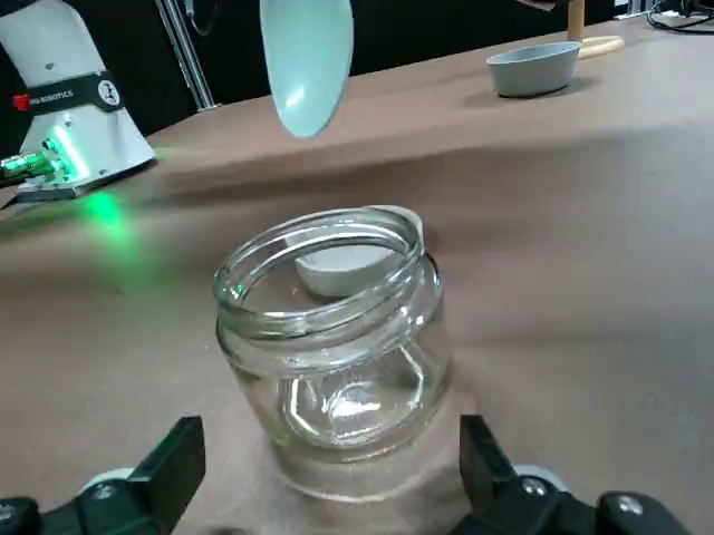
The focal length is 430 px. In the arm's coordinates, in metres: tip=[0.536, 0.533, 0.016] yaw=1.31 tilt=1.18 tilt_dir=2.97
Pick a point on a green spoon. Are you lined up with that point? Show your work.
Green spoon: at (306, 61)
Going straight down, the gripper lands at: (342, 442)
Error right in the picture ≈ -0.014 m
Error up in the picture ≈ 0.294 m
Picture right, in the arm's axes = (cos(yaw), sin(yaw)) = (cos(1.31), sin(1.31)) = (0.258, 0.966)
Picture up, in the arm's axes = (-sin(yaw), cos(yaw)) = (-0.966, 0.258)
Move = error right · picture right + error up · picture up = -0.014 · (0.258, 0.966) + 0.294 · (-0.966, 0.258) = (-0.288, 0.062) m
Goal = tip + move = (0.536, 0.533) + (-0.288, 0.062) = (0.248, 0.595) m
Length of the move = √((-0.288)² + 0.062²) = 0.295 m
Lined up (within 0.02 m)? 0.295 ≥ 0.02, so no
